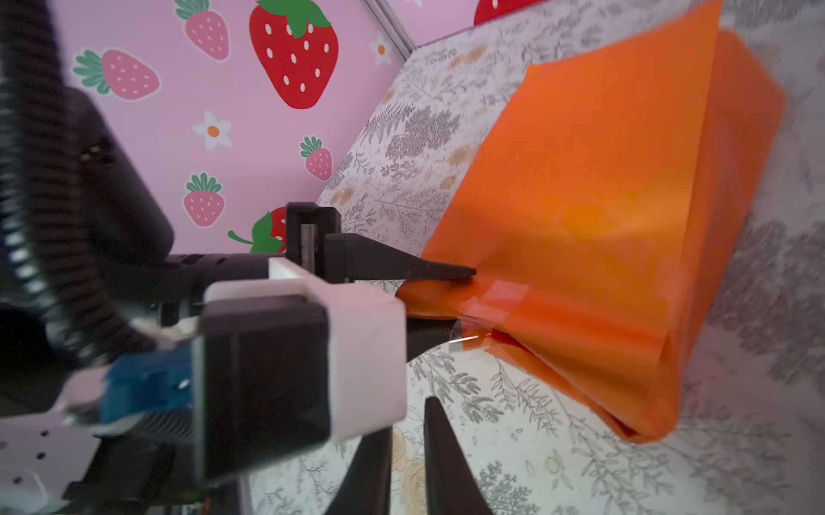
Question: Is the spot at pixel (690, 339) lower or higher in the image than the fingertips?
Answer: higher

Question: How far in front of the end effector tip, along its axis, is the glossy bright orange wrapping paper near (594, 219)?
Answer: approx. 0.074 meters

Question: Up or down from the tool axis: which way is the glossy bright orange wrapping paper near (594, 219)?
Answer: up

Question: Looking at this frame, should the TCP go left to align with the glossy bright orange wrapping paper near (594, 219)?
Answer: no

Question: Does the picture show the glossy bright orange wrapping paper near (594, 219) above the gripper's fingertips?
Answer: yes

